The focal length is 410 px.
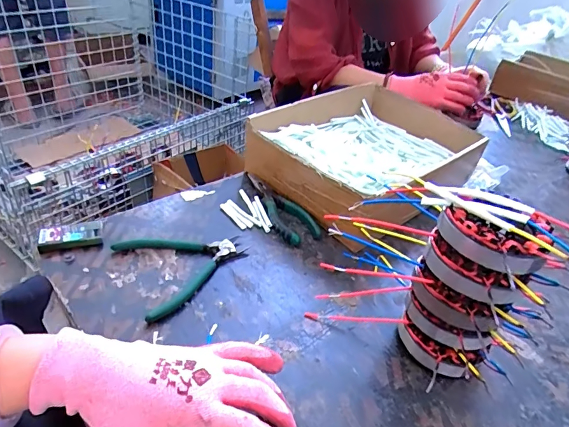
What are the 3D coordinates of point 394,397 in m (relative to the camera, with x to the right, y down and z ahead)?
(0.100, 0.168, 0.373)

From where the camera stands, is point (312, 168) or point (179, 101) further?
point (179, 101)

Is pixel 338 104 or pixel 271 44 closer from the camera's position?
pixel 338 104

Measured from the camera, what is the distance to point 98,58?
1.504 m

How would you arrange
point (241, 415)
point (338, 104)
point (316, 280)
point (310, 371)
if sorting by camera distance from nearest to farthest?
1. point (241, 415)
2. point (310, 371)
3. point (316, 280)
4. point (338, 104)

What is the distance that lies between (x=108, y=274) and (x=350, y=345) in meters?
0.268

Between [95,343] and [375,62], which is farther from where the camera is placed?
[375,62]

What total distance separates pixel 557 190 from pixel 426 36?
1.864 ft

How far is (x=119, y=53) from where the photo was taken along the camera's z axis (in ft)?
5.006

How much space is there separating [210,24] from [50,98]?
2.139ft

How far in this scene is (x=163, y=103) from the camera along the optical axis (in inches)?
66.14

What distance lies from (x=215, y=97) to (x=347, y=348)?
1272 mm

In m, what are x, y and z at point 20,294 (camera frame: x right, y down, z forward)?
(-0.242, 0.074, 0.373)

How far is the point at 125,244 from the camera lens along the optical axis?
471 millimetres

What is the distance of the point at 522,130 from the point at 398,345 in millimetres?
727

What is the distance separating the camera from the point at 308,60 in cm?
92.1

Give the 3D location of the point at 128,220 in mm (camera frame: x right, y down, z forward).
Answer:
(-198, 8, 517)

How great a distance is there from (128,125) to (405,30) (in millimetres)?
1135

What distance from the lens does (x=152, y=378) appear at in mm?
272

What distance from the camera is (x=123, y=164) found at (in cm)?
108.6

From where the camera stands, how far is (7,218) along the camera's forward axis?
1076 mm

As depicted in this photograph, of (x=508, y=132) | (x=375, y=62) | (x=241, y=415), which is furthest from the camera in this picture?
(x=375, y=62)

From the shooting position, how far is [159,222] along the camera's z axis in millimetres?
526
